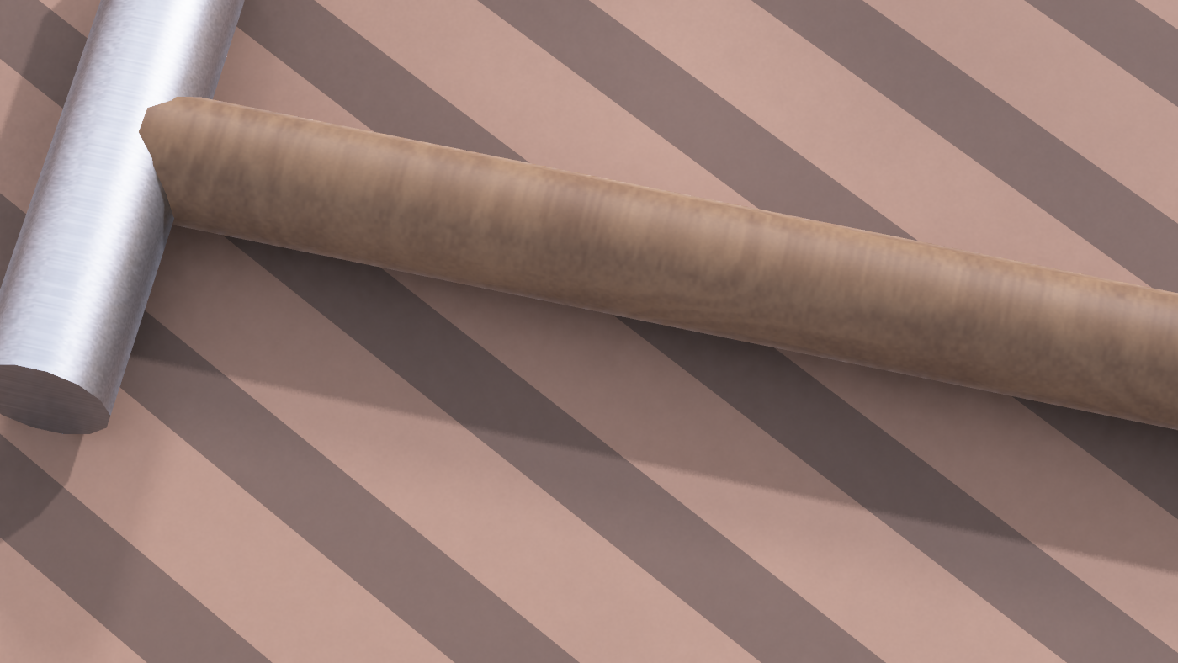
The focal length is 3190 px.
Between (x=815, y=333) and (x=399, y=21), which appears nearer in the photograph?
(x=815, y=333)

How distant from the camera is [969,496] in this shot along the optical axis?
0.594m

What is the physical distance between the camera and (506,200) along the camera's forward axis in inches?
23.32

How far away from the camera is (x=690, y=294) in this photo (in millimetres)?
590

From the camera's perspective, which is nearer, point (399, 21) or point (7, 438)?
point (7, 438)

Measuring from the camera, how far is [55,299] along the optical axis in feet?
1.903

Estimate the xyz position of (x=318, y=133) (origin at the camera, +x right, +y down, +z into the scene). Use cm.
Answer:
(-5.1, -3.7, 60.0)

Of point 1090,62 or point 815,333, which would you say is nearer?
point 815,333

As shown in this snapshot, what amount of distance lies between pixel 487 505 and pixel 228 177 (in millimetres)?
78

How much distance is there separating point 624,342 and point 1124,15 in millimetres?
126

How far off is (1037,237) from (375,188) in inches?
5.11

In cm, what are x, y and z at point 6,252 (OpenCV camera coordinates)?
(-11.2, -1.5, 61.4)

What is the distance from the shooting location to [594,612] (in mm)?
582

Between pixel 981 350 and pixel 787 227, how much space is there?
42mm

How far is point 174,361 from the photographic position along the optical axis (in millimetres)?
604

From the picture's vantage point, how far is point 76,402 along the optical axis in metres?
0.583

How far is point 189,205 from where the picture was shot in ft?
1.968

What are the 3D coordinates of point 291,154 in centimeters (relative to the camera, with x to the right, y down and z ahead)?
(-5.6, -3.3, 59.6)

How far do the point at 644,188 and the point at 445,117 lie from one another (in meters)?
0.051

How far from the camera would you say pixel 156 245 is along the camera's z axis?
1.959 feet
